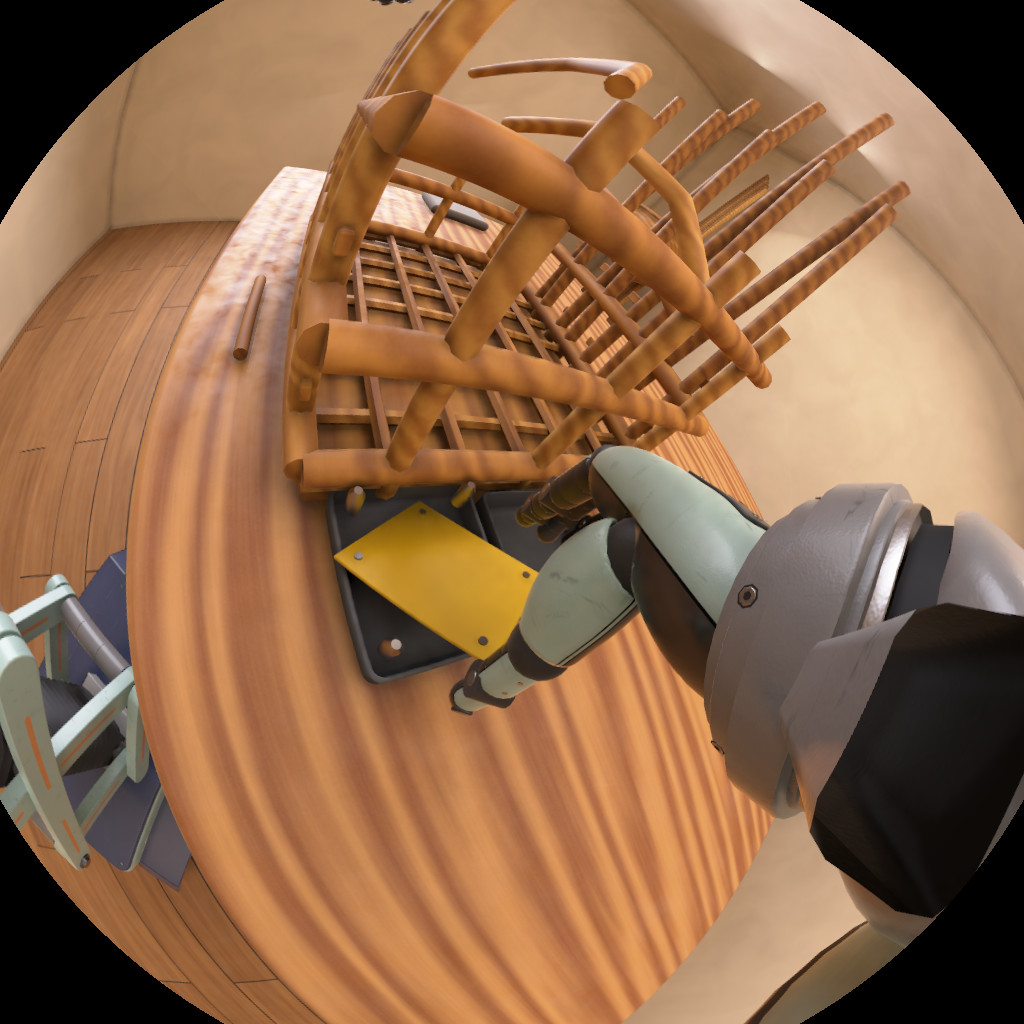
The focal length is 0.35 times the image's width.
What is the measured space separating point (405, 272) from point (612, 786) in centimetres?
65.4

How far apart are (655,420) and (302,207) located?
80.1cm

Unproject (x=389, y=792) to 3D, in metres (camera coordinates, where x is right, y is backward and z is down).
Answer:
(-0.081, -0.173, 0.186)

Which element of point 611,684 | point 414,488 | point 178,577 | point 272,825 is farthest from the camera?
point 611,684

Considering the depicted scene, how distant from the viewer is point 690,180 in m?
1.865

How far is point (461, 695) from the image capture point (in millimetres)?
133

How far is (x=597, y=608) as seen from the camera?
0.087 m

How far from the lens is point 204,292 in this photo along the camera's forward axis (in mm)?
252

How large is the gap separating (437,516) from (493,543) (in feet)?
0.166

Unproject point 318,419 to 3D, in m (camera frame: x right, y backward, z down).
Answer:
(-0.150, -0.240, -0.072)

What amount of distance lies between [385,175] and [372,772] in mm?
327

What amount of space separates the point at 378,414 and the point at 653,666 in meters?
0.383

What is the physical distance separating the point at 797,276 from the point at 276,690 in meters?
3.088

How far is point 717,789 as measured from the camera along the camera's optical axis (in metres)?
0.315

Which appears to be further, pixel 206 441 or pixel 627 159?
pixel 206 441

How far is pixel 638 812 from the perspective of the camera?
0.821ft

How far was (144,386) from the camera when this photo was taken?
0.699 meters

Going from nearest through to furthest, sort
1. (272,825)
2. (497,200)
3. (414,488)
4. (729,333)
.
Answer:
(272,825) < (729,333) < (414,488) < (497,200)

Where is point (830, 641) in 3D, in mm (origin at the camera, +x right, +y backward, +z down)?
(31, -23, 12)

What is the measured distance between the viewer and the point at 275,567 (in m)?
0.207

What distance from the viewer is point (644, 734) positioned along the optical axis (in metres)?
0.304

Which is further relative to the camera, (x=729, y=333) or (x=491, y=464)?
(x=491, y=464)

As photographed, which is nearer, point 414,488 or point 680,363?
point 414,488
